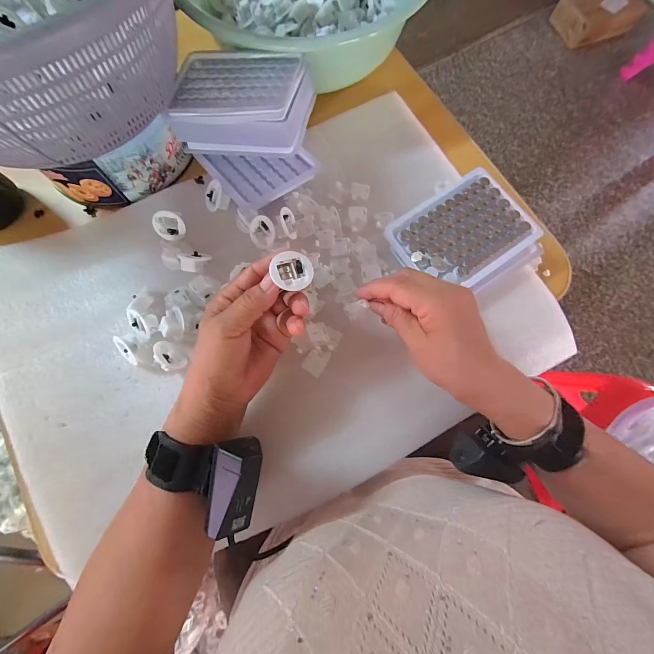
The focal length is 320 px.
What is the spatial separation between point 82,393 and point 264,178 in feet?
0.911

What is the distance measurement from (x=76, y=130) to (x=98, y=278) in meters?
0.144

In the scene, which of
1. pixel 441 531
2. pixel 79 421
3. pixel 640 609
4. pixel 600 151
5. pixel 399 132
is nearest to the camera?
pixel 640 609

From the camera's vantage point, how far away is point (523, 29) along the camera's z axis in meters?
1.453

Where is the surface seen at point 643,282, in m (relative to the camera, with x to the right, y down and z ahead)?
(1.101, -0.156, 1.124)

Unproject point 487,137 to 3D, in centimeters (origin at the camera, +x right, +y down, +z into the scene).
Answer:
(63.1, -74.4, 126.9)

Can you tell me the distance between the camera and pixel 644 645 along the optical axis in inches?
5.80

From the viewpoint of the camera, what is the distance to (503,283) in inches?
13.04

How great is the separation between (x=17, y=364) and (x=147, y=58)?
28.5 cm

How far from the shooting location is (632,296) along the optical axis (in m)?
1.110

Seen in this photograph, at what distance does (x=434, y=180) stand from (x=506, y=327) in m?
0.182

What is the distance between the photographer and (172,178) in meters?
0.374

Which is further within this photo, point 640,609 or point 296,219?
point 296,219

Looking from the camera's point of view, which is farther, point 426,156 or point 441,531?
point 426,156

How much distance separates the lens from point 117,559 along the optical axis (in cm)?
23.5

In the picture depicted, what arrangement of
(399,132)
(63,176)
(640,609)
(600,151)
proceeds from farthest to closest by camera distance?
(600,151)
(399,132)
(63,176)
(640,609)

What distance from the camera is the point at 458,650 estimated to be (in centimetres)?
16.3

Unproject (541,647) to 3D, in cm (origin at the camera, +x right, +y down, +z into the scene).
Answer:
(10.1, 15.1, 15.3)

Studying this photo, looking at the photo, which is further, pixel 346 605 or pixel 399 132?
pixel 399 132

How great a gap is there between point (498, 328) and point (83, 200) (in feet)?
1.555

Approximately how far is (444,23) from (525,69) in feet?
1.324

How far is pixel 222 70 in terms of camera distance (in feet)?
1.091

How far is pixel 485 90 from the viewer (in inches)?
52.05
